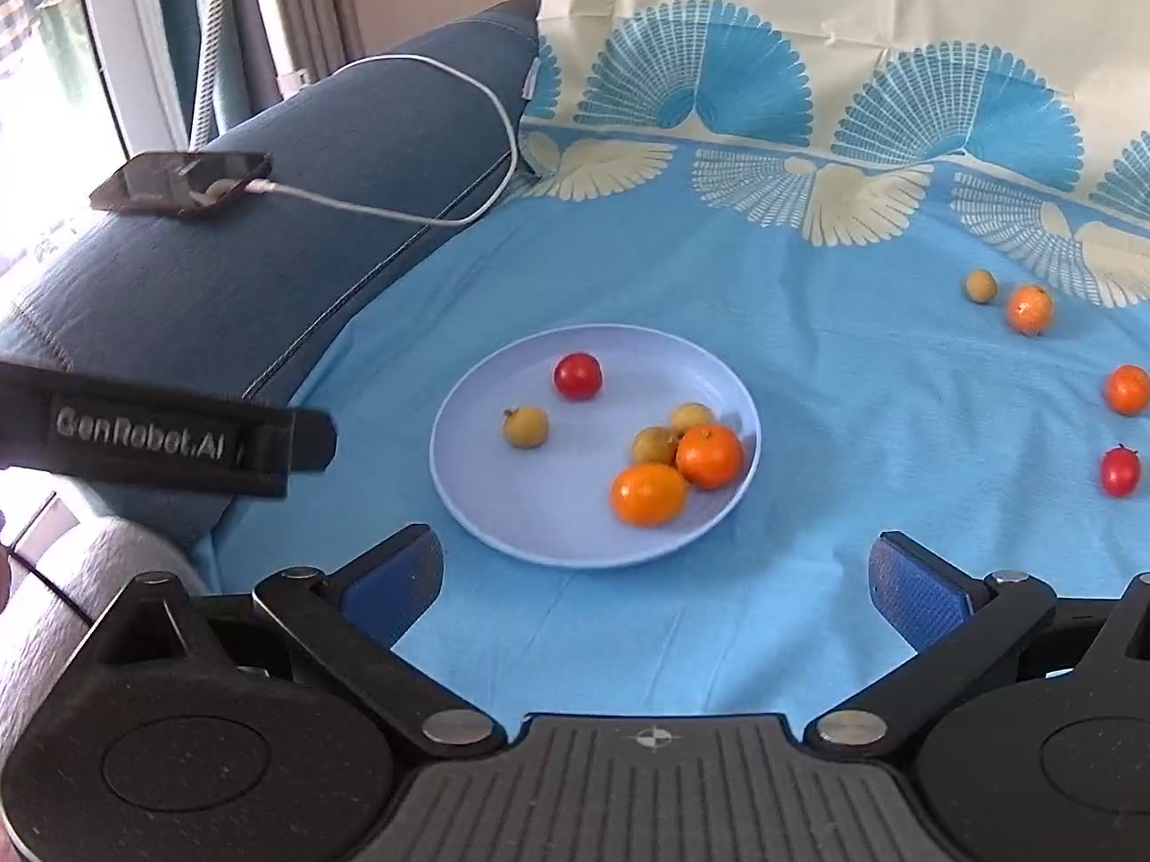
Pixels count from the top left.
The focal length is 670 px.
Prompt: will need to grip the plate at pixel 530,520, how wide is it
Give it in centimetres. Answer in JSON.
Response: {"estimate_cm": 19.4}

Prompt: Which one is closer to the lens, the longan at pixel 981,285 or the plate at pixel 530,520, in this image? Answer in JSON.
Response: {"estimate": "plate"}

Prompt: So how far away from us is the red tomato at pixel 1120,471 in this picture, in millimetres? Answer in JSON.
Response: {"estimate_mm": 349}

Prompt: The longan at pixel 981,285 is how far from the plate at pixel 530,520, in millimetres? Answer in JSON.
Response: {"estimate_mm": 392}

